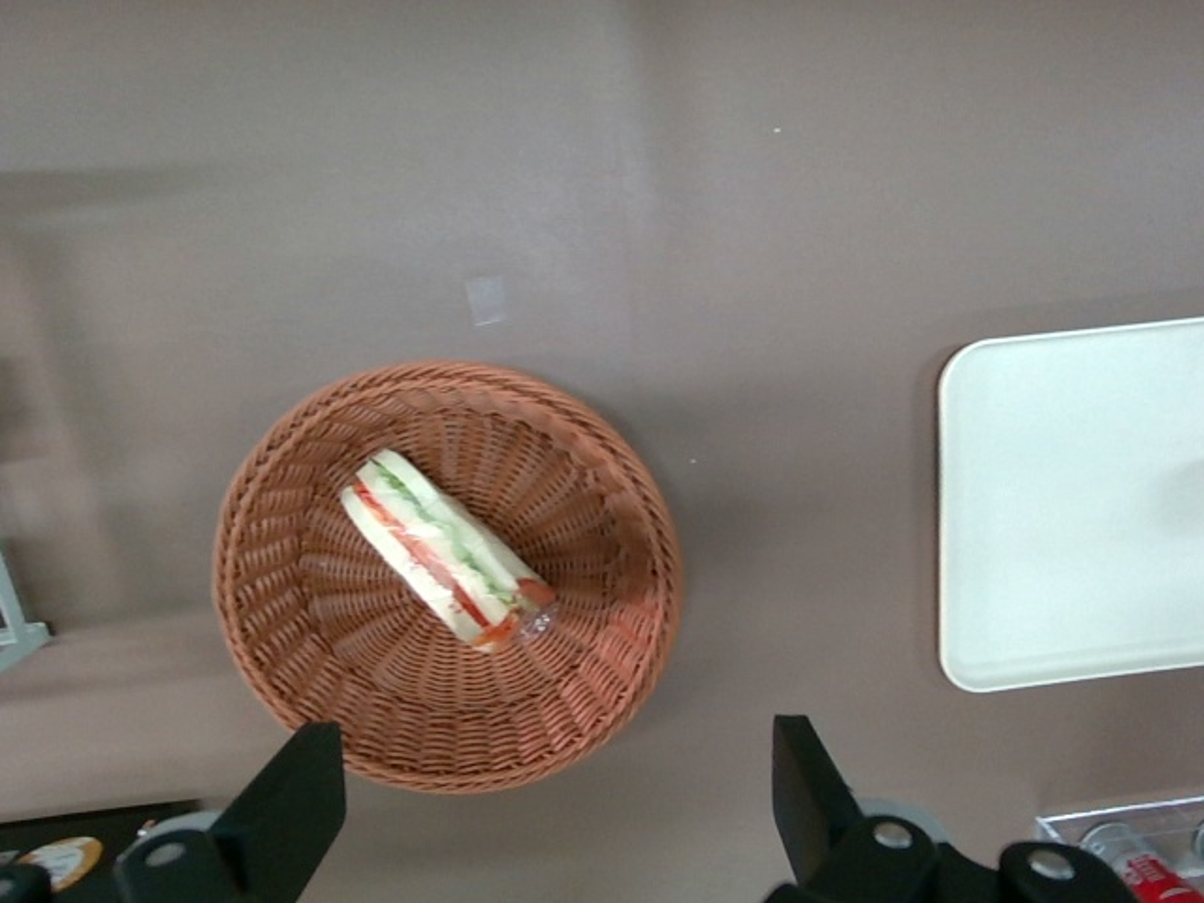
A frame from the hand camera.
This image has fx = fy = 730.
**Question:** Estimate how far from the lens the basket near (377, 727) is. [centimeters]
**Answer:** 51 centimeters

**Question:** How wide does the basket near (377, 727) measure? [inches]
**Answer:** 12 inches

